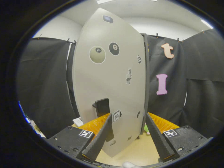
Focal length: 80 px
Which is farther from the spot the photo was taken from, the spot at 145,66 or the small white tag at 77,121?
the small white tag at 77,121

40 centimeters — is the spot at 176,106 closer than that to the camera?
no

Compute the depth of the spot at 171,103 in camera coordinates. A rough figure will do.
75 centimeters

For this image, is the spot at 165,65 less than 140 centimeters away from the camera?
yes

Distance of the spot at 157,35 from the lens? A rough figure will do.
71 centimeters

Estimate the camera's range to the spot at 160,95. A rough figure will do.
80 centimeters

